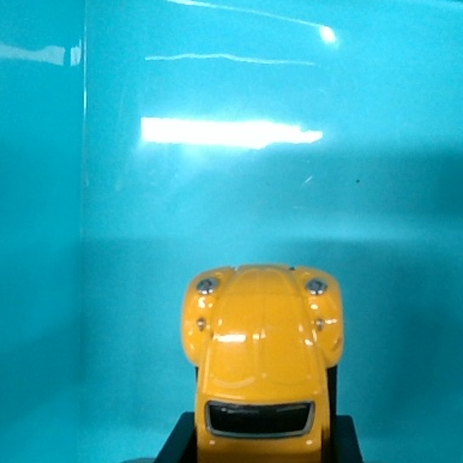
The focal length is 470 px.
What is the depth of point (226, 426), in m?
0.127
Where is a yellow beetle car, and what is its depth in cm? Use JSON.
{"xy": [263, 336], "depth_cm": 13.0}
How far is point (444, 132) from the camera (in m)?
0.218
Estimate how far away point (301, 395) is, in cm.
12.9
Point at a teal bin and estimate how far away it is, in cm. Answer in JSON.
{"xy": [457, 150], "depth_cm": 21.9}
